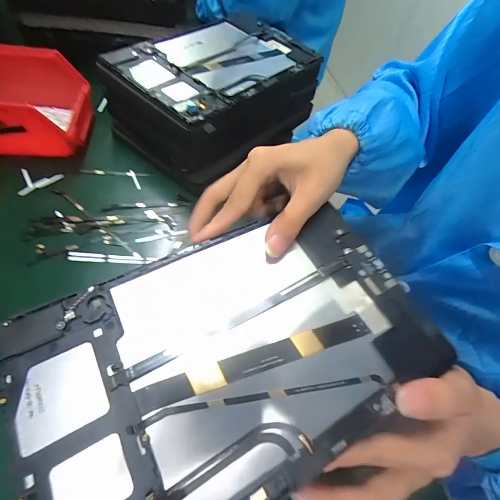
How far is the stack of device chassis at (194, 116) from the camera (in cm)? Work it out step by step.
Endpoints: (112, 123), (321, 63)
Actual size: about 28.8 cm
Size in pixels = sqrt((321 - 112)^2 + (123 - 63)^2) = 217 px
Focal length: about 290 px
Distance = focal length * actual size / size in pixels = 290 * 28.8 / 217 = 38.5 cm
